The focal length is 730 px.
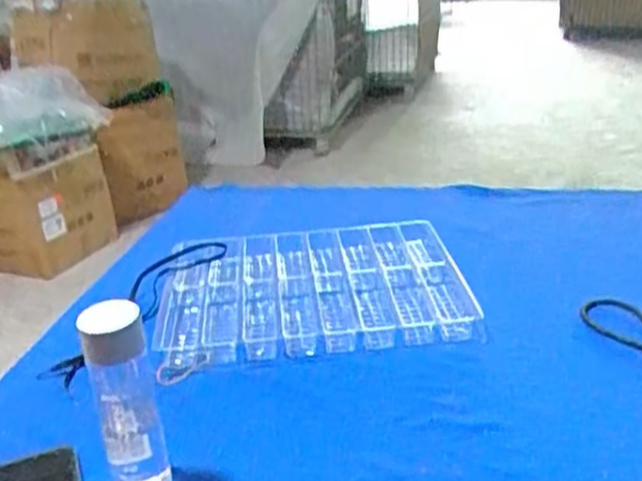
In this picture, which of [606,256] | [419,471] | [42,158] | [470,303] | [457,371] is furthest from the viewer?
[42,158]

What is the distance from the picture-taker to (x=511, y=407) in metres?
0.825

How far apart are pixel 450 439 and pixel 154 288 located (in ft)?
1.704

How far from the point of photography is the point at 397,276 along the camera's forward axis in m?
1.135

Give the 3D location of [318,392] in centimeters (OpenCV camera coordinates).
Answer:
(-0.3, 19.4, 93.0)

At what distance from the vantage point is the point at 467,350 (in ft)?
3.054

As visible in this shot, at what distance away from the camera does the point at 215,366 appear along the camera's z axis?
0.942 m

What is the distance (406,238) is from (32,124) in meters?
1.769

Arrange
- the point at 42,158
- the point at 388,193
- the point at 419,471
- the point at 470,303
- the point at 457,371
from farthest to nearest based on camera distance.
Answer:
the point at 42,158 > the point at 388,193 > the point at 470,303 > the point at 457,371 > the point at 419,471

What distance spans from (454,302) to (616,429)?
1.104 ft

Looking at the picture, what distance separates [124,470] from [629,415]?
55.3 centimetres

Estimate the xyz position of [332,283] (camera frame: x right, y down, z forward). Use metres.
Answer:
(0.017, 0.064, 1.093)

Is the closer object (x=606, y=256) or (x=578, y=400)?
(x=578, y=400)

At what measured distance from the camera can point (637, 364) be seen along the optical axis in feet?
2.964

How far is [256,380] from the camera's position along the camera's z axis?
3.050 feet

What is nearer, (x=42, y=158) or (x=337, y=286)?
(x=337, y=286)

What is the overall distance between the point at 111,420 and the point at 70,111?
210.5 cm

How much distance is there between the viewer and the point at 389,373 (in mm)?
932

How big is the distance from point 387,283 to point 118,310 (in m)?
0.531

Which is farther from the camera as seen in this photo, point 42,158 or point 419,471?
point 42,158

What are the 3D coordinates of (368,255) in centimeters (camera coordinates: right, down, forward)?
(7.9, 2.4, 120.2)

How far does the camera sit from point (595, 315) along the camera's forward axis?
1.000 m

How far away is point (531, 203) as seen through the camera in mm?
1365
